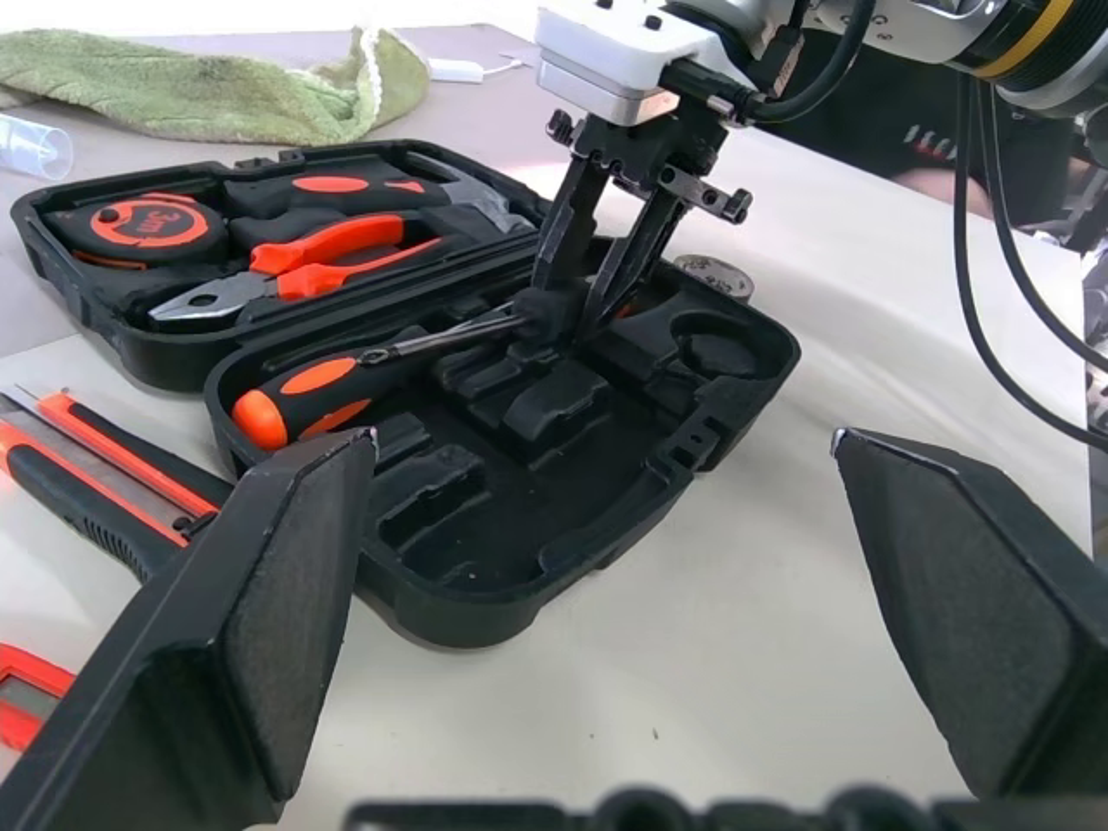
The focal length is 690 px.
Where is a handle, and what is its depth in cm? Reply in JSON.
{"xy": [317, 397], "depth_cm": 22.5}
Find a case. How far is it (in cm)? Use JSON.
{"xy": [532, 459], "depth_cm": 24.0}
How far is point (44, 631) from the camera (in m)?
0.17
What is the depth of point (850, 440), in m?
0.10
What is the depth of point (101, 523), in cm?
18.9
